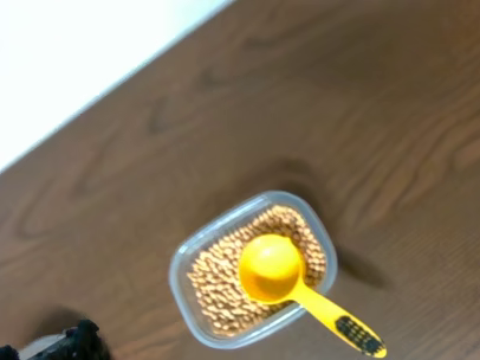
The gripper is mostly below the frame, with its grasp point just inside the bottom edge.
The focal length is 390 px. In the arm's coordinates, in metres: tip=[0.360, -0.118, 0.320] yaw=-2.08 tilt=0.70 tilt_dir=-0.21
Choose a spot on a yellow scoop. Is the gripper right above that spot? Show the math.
Yellow scoop: pixel (271, 262)
Spot straight below the gripper: (355, 318)
Gap right in the image: about -0.081 m
Gap up in the image: about 0.051 m
Image right, in the arm's axes = (cos(yaw), sin(yaw)) = (cos(-2.08), sin(-2.08)) = (-0.487, -0.873)
Image up, in the arm's axes = (-sin(yaw), cos(yaw)) = (0.873, -0.487)
Move = gap right * image right + gap up * image up = -0.081 * (-0.487, -0.873) + 0.051 * (0.873, -0.487) = (0.084, 0.046) m
New position = tip + move = (0.360, -0.118) + (0.084, 0.046) = (0.444, -0.072) m
Distance to move = sqrt(0.084^2 + 0.046^2) = 0.096 m
Lined up (within 0.02 m)? 0.096 >= 0.02, so no
